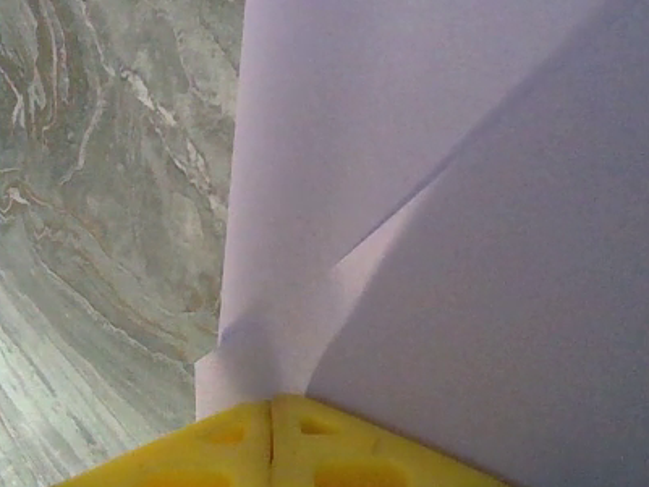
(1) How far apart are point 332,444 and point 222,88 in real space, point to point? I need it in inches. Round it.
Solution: 2 in
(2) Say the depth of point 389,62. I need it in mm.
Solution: 71 mm
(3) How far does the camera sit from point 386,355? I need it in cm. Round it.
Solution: 8 cm
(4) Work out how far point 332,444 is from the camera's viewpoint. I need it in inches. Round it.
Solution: 3 in
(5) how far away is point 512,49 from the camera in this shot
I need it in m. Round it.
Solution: 0.06 m
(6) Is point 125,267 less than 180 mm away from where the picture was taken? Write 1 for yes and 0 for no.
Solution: 1
